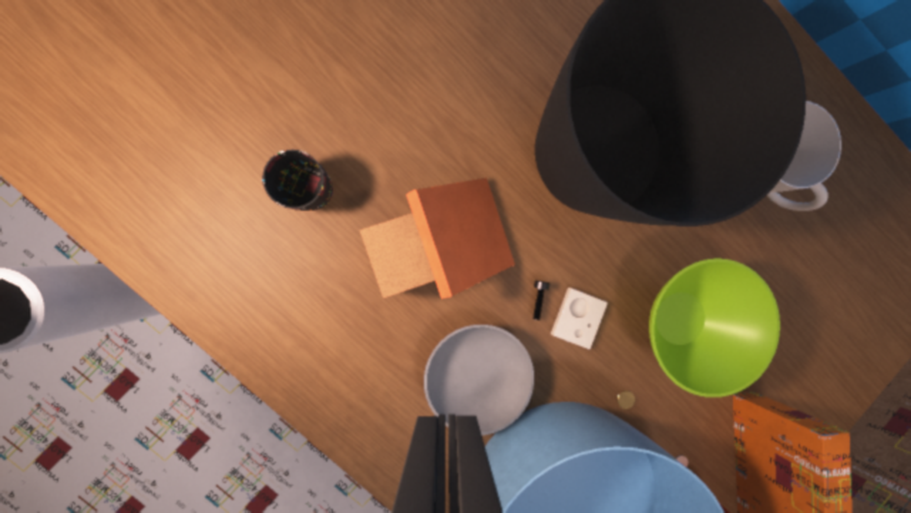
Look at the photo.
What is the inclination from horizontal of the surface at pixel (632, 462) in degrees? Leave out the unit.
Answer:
0
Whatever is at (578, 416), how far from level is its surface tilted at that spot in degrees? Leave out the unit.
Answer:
87
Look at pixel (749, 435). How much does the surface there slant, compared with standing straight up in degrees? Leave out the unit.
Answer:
0
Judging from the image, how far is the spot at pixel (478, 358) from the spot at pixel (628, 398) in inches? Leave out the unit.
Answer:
8
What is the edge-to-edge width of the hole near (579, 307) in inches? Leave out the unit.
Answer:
1
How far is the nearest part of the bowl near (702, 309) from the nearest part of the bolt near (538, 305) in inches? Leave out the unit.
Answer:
4
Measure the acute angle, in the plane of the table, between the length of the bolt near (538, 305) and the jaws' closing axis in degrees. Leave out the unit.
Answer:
81
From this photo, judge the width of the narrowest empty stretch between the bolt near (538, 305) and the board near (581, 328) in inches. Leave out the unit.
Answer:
1
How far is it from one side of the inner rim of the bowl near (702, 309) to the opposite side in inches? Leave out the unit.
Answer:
6
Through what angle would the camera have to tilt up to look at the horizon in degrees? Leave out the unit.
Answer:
84
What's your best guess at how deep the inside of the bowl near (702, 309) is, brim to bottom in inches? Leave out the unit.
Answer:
2
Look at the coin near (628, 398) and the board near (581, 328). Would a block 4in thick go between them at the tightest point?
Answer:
No
